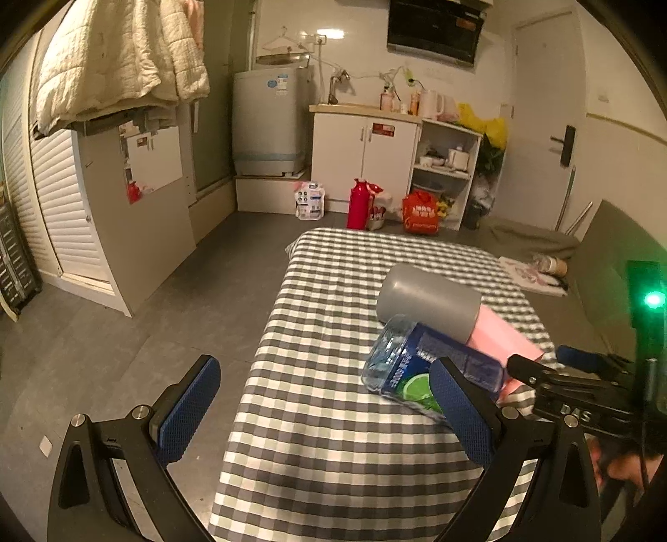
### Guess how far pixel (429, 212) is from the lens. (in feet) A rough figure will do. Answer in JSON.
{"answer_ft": 5}

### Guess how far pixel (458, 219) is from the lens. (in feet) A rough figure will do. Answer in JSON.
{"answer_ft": 6}

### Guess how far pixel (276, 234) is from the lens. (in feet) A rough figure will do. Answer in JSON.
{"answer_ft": 5}

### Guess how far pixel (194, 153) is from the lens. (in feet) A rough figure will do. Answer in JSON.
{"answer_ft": 4}

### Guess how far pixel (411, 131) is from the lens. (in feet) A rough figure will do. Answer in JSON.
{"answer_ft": 5}

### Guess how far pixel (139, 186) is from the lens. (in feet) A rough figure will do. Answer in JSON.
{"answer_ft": 3}

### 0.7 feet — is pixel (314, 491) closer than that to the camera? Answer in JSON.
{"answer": true}

